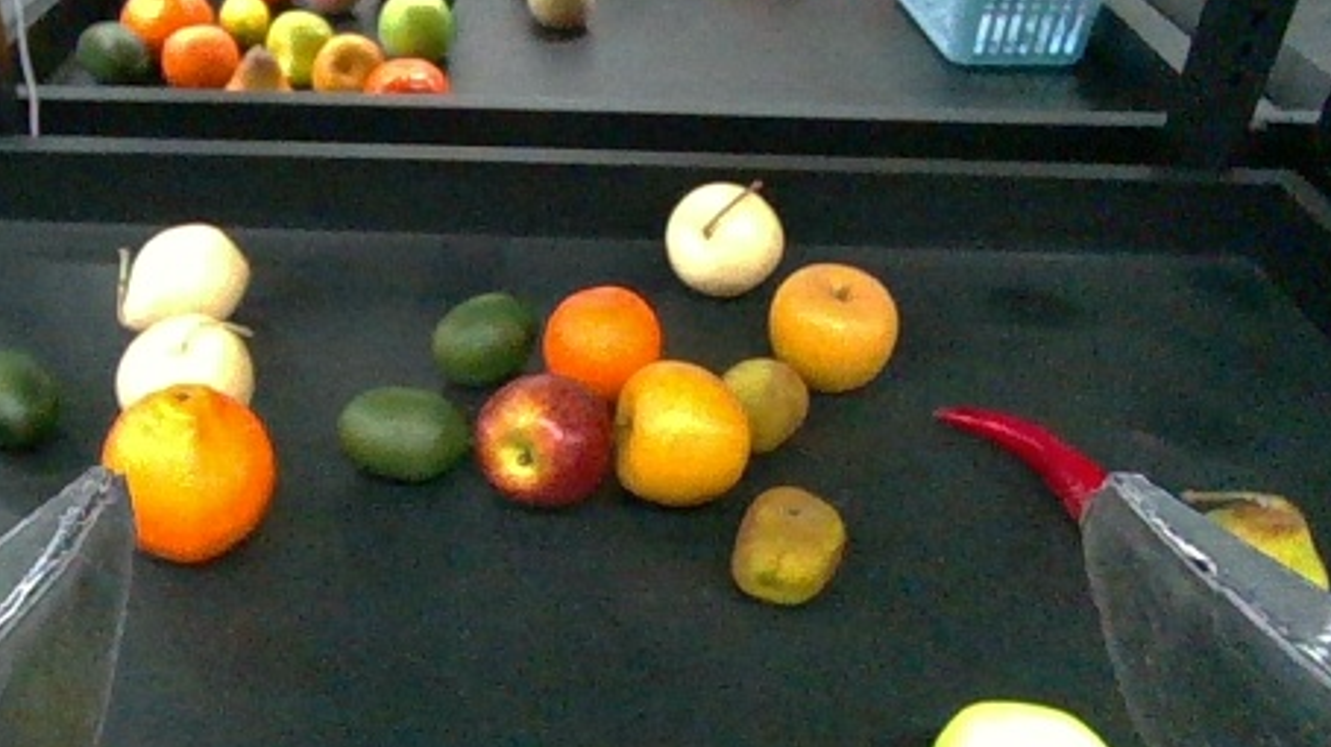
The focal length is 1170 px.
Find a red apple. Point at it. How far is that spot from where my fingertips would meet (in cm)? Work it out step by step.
Where the fingertips would meet: at (596, 516), depth ≈ 10.0 cm
Red apple: at (540, 432), depth ≈ 67.9 cm
Forward = object depth − fingertip depth = 67.9 − 10.0 = 57.9 cm
Right of the fingertips ≈ 1.3 cm
Down from the fingertips ≈ 8.1 cm
Total distance = √(forward² + right² + down²) = √(57.9² + 1.3² + 8.1²) = 58.5 cm
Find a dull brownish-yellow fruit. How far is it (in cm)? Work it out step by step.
Position in the image: (787, 549)
Opposite edges: (763, 598), (814, 496)
Span in pixels = √((814 − 763)² + (598 − 496)²) = 114 px
Real span ≈ 6.4 cm
Distance = focal length × real span / span in pixels = 1170 × 6.4 / 114 = 65.7 cm
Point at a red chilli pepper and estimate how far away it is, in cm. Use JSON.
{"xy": [1068, 461], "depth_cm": 71.9}
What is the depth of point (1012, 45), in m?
1.353
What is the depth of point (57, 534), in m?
0.088
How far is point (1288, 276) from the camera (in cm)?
92.2
